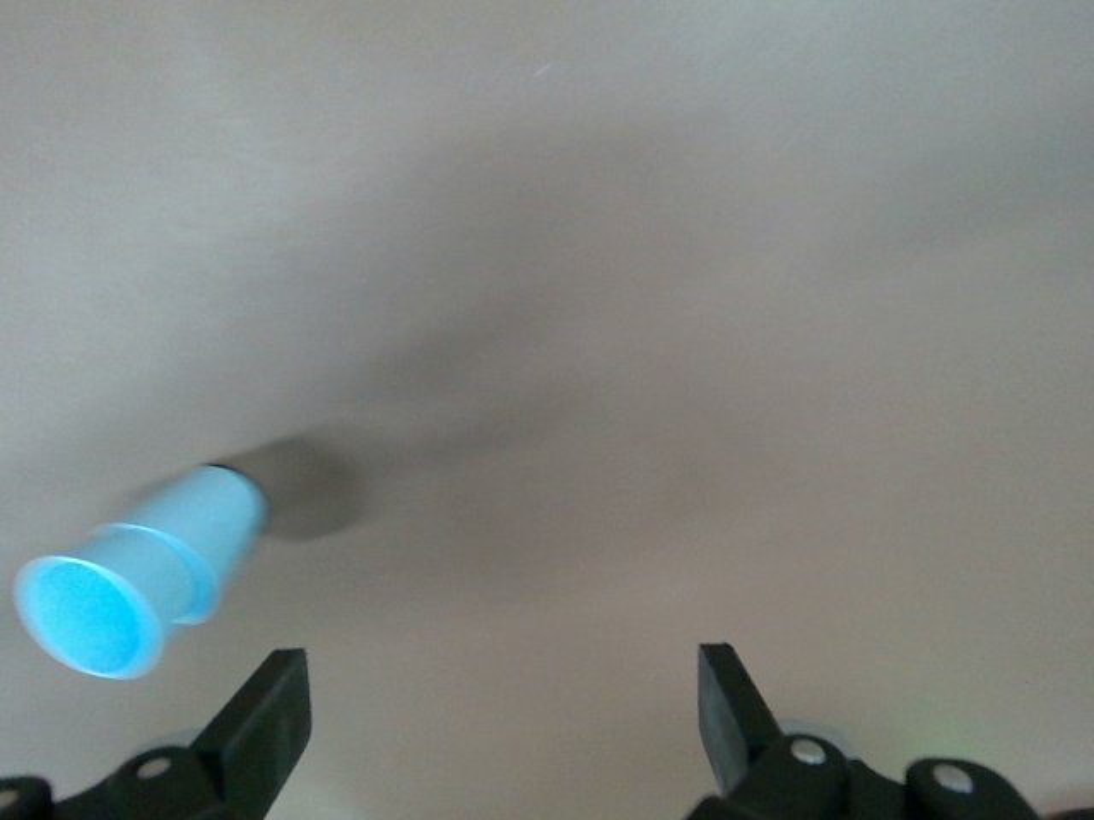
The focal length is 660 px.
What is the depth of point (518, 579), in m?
0.47
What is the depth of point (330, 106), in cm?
33.6
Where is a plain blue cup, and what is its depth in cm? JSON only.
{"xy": [105, 605], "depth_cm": 36.5}
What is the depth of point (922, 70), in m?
0.29
